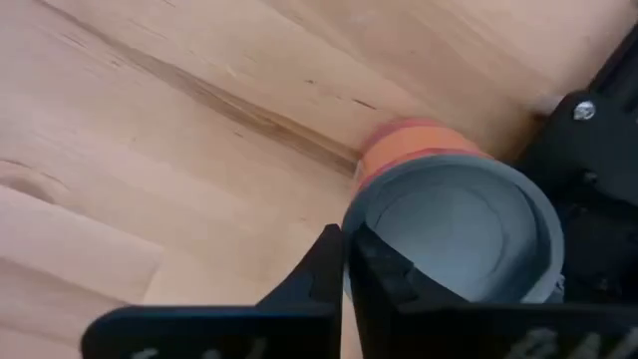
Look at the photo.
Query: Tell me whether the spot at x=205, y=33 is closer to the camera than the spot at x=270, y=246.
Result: Yes
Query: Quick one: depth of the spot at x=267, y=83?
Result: Around 165 millimetres
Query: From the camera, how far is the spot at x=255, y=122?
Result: Around 171 millimetres
